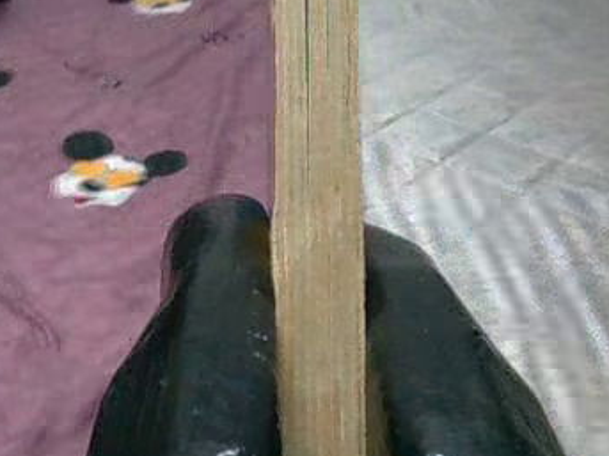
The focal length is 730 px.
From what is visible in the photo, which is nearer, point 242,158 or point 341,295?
point 341,295

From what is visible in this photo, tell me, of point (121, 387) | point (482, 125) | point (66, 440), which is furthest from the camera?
point (482, 125)

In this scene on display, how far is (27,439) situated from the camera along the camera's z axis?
15.47 inches

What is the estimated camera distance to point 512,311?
60.6 cm

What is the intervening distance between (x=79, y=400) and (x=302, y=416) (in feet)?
1.308

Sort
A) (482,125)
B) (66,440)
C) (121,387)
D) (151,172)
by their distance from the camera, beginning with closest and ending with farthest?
(121,387) → (66,440) → (151,172) → (482,125)

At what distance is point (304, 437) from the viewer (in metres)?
0.066

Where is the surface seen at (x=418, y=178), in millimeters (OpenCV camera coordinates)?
(116, -52, 761)

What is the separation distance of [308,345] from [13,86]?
86.7 centimetres

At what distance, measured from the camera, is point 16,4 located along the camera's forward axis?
1.054 meters

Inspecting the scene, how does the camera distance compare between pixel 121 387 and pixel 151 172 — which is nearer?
pixel 121 387

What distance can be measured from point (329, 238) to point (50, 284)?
0.541m

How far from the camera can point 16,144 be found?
739mm

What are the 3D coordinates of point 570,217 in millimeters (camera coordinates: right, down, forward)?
(256, -11, 719)

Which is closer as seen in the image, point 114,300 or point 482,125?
point 114,300

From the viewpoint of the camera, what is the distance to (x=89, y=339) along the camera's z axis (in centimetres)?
52.2

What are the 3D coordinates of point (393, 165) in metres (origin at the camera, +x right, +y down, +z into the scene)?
(0.093, -0.067, 0.778)

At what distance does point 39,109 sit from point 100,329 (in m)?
0.375

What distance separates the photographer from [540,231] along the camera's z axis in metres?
0.697

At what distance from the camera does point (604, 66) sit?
101.8 centimetres

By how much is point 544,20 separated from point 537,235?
23.74 inches

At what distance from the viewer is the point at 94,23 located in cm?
98.6

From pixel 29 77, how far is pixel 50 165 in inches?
8.41
